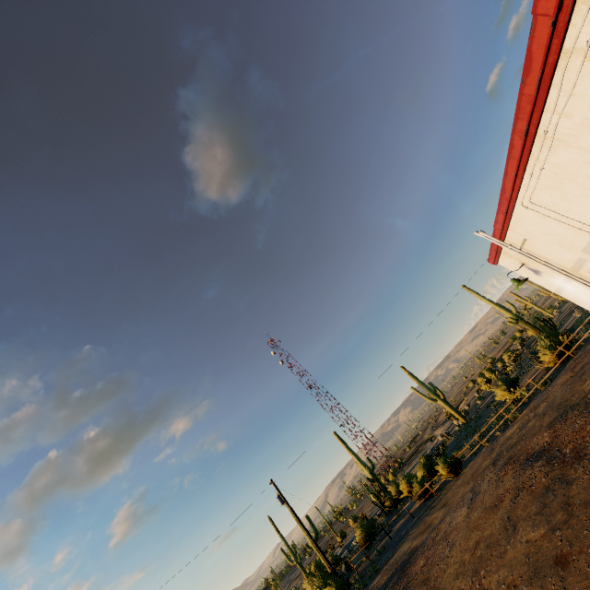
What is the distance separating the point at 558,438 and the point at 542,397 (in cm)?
745

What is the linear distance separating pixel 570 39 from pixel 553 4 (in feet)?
1.39

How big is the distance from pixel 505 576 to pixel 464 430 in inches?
1209

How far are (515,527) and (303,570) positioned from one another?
4016cm

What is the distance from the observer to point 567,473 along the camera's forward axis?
8484mm

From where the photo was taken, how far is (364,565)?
2258cm

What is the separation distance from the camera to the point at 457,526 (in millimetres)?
12453

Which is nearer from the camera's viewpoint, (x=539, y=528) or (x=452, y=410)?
(x=539, y=528)

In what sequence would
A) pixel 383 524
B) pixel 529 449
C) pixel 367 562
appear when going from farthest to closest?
pixel 383 524 → pixel 367 562 → pixel 529 449

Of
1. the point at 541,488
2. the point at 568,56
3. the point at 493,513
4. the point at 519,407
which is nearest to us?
the point at 568,56

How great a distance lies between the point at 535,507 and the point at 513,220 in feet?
27.6

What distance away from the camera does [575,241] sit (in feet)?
17.6

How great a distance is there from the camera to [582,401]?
11203mm

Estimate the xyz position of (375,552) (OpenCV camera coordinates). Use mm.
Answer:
(6255, 19980, 22875)

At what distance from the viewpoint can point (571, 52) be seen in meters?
2.66

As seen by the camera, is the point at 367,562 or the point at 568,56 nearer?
the point at 568,56

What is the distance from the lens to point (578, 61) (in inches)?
107

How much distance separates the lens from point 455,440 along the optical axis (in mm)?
30938

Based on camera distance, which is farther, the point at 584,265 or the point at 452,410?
the point at 452,410

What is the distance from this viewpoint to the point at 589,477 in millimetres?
7477

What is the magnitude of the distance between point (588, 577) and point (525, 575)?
1.90 m

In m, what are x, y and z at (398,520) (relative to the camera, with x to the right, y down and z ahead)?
(8.76, 19.03, 24.91)

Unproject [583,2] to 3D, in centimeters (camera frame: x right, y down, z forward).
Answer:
(226, -230, 232)
